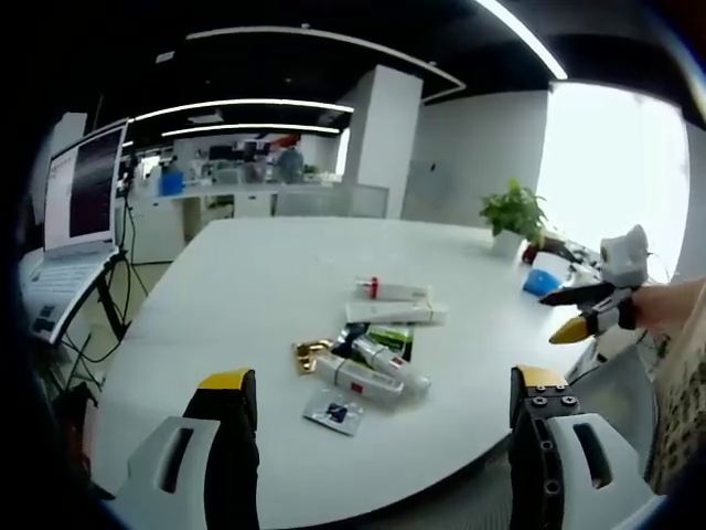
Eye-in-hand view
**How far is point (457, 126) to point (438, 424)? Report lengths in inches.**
About 135.1 in.

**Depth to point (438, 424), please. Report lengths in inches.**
Point (438, 424) sits about 9.1 in away.

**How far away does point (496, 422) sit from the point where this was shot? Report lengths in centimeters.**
23.0 cm.

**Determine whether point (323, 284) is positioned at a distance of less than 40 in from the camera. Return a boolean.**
true

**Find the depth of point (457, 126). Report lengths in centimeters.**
About 265.7 cm.

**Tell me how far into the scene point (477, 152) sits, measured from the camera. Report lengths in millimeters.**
About 2483 mm.

